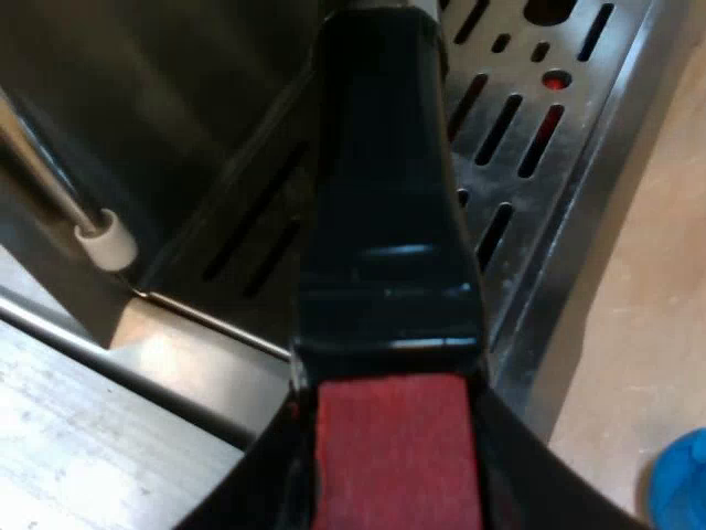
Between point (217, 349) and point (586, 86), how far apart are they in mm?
160

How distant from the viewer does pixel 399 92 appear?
4.47 inches

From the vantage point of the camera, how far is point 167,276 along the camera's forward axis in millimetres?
219

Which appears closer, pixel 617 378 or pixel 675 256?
pixel 617 378

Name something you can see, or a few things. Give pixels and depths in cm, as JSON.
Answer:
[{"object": "thin metal steam pipe", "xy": [56, 182], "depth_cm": 17.0}, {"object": "long dark handle", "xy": [387, 199], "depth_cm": 9.9}]

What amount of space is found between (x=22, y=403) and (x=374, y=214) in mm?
161

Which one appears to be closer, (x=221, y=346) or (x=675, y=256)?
(x=221, y=346)

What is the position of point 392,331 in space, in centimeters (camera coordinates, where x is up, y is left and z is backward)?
(-0.6, -0.4, -8.6)

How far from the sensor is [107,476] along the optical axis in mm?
193

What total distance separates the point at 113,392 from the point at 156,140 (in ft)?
0.255

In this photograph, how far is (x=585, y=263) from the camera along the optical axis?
0.688 feet

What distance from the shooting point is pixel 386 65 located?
0.118 m

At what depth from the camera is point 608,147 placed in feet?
0.760

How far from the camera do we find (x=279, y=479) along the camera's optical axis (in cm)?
8.6

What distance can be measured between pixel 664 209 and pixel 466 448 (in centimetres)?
23.2

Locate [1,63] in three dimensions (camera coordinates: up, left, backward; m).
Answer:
(0.048, 0.079, -0.148)

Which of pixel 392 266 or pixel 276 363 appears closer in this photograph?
pixel 392 266

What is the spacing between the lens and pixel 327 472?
80mm
